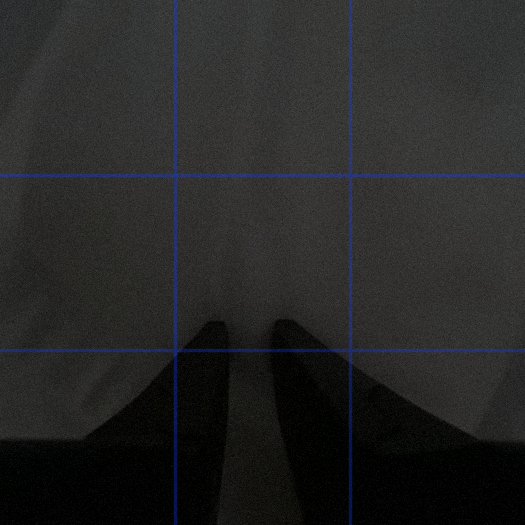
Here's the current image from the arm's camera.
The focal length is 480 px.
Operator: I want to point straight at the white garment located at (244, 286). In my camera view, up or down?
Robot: Up, toward the white garment located at (244, 286).
